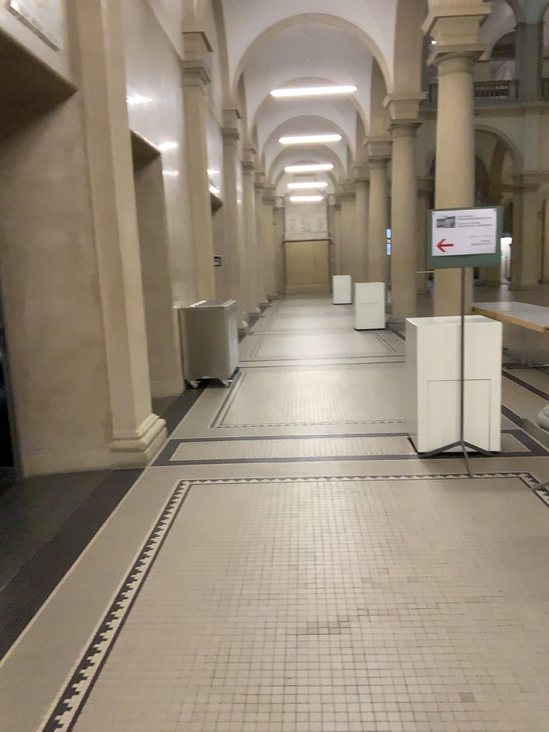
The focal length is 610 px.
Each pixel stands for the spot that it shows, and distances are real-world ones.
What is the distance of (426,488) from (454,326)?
4.09 ft

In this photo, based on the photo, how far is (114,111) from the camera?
4398 mm

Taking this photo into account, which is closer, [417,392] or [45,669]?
[45,669]

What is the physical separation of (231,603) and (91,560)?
0.88 meters

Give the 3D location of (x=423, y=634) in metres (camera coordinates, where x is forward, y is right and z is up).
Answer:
(2.43, 0.59, -1.08)

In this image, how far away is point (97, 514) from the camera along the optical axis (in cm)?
371

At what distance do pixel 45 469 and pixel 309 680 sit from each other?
9.84ft

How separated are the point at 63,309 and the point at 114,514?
161cm

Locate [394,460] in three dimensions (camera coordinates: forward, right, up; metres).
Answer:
(4.54, 0.89, -0.72)

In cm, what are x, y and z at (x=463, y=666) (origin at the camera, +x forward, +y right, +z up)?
(224, 69, -111)

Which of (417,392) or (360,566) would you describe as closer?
(360,566)

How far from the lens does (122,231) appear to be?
14.7 ft

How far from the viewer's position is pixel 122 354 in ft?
15.3

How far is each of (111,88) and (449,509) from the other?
3.67 metres

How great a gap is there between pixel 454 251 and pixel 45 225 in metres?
2.86

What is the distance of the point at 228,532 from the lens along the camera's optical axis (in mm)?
3432

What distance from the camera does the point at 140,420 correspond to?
494 cm

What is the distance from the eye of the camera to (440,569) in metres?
2.92

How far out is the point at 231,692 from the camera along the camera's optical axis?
7.04ft

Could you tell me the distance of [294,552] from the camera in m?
3.16

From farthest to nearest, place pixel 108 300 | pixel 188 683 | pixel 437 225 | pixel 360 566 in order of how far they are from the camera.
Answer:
1. pixel 108 300
2. pixel 437 225
3. pixel 360 566
4. pixel 188 683

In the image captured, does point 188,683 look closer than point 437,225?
Yes

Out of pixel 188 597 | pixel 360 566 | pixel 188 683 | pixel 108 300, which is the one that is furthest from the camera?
pixel 108 300
